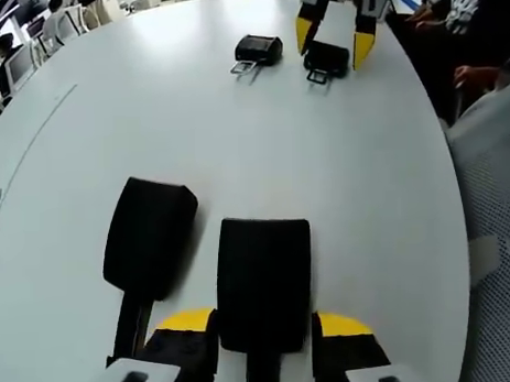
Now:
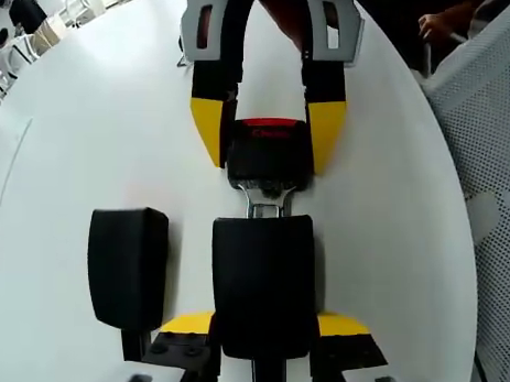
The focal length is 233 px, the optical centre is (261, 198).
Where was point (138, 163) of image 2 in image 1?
[176, 148]
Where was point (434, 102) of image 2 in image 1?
[454, 149]
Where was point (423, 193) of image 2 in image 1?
[431, 226]
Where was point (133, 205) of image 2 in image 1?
[169, 181]
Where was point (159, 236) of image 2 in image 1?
[187, 214]
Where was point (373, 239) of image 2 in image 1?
[380, 258]
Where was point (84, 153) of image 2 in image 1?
[123, 127]
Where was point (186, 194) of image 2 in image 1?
[218, 184]
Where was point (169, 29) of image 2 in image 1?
[225, 33]
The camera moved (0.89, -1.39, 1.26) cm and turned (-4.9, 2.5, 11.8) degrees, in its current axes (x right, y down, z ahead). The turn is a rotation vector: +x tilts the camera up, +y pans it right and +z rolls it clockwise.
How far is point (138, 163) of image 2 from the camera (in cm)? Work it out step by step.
Same point in image 1: (176, 148)
Lens distortion: too large to triangulate
Depth ~ 16.2 cm
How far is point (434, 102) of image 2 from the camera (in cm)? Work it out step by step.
Same point in image 1: (454, 149)
Lens distortion: too large to triangulate
Depth ~ 17.0 cm
